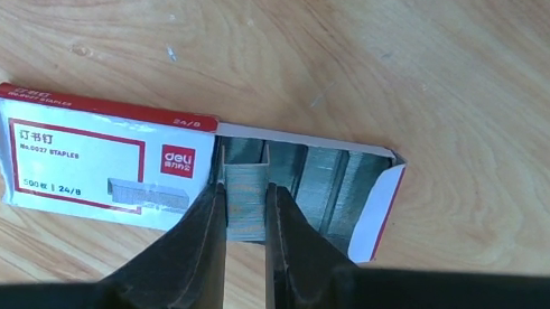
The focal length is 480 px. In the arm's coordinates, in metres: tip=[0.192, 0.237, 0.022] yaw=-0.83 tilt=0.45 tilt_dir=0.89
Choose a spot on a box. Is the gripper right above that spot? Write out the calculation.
Box: at (103, 159)
Going straight down, the gripper lands at: (240, 195)
Error right in the picture ~ -0.042 m
Error up in the picture ~ 0.010 m
Picture right, in the arm's axes = (cos(yaw), sin(yaw)) = (cos(-0.83), sin(-0.83)) = (0.675, -0.738)
Picture up, in the arm's axes = (-sin(yaw), cos(yaw)) = (0.738, 0.675)
Move = error right * picture right + error up * picture up = -0.042 * (0.675, -0.738) + 0.010 * (0.738, 0.675) = (-0.021, 0.038) m
Goal = tip + move = (0.192, 0.237) + (-0.021, 0.038) = (0.171, 0.275) m
Length of the move = sqrt((-0.021)**2 + 0.038**2) = 0.043 m
Lined up (within 0.02 m)? 0.043 >= 0.02, so no
